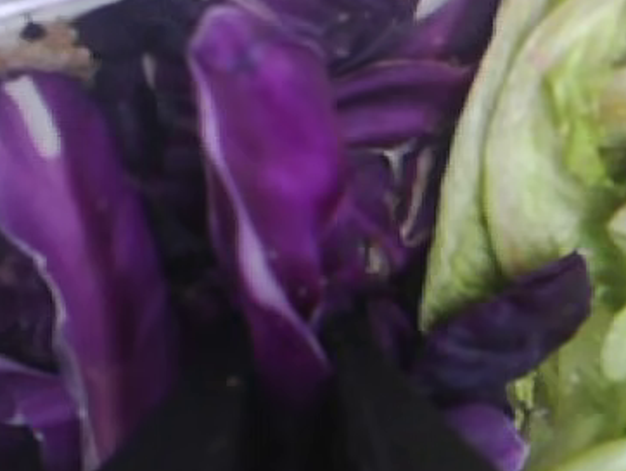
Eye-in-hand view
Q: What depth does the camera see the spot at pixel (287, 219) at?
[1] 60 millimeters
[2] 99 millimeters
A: 2
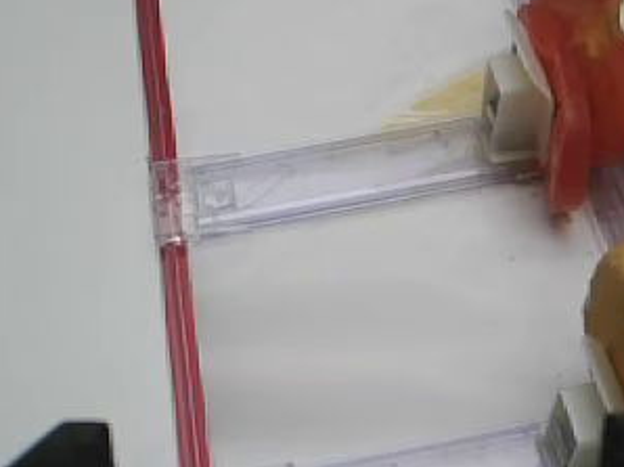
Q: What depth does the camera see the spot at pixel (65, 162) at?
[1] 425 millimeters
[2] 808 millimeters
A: 1
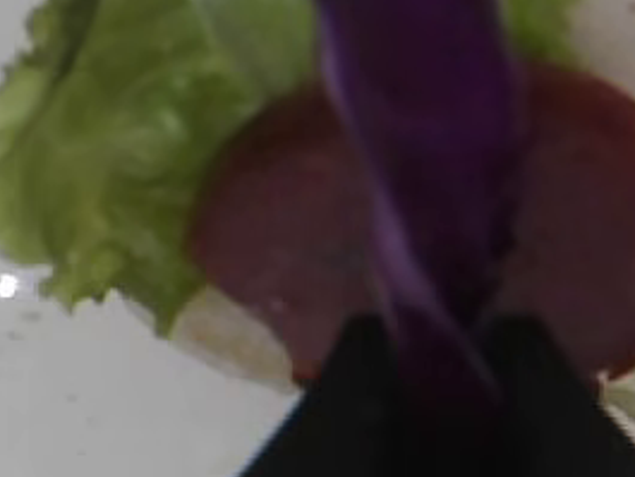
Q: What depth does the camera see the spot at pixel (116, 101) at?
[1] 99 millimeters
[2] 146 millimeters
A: 2
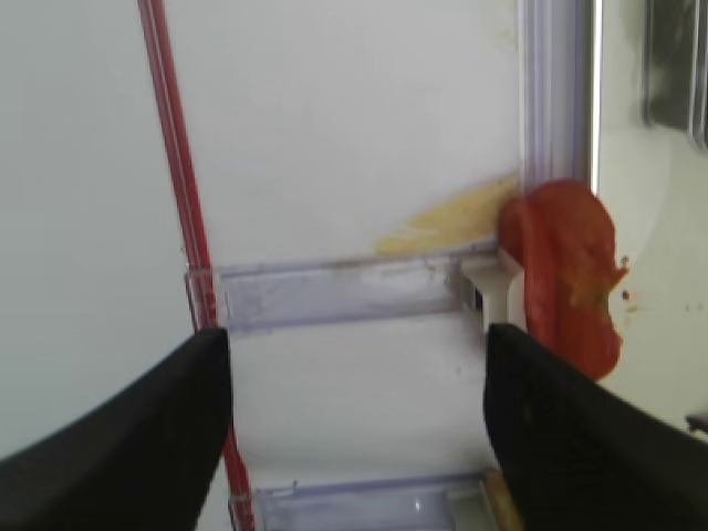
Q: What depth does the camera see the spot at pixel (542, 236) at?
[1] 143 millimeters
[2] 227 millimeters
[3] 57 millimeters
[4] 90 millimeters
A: 2
